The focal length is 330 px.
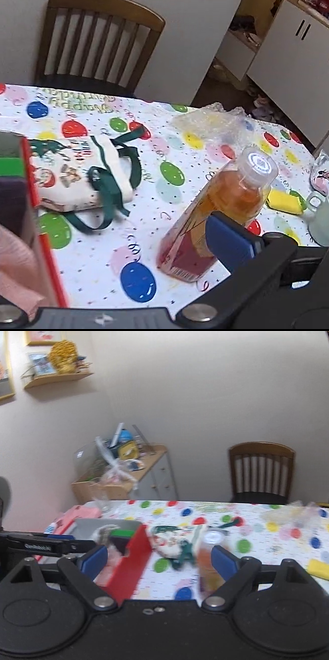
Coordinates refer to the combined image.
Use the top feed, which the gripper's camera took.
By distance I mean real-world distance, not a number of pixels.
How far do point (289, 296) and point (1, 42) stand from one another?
1220mm

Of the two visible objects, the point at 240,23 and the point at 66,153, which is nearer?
the point at 66,153

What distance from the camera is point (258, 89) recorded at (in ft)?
9.356

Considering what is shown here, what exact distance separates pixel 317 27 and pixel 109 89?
1813 mm

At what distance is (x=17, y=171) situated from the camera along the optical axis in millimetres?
272

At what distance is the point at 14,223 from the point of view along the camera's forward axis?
283mm

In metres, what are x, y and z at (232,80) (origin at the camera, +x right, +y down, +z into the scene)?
(0.644, -0.747, 2.955)

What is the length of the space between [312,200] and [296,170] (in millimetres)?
90

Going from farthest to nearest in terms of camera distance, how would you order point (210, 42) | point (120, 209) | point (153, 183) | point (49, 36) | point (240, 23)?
1. point (240, 23)
2. point (210, 42)
3. point (49, 36)
4. point (153, 183)
5. point (120, 209)

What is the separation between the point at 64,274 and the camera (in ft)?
1.103

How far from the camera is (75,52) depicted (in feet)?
3.844

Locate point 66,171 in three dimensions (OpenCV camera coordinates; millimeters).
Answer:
(-119, 9, 393)

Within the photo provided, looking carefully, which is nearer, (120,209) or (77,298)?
(77,298)

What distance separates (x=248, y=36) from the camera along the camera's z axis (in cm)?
286.4

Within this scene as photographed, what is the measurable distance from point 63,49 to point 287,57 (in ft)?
6.352

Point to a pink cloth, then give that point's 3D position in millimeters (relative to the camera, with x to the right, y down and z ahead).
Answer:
[16, 252], at (-115, 74, 242)

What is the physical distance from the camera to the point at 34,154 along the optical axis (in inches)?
15.02

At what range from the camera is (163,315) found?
6.1cm
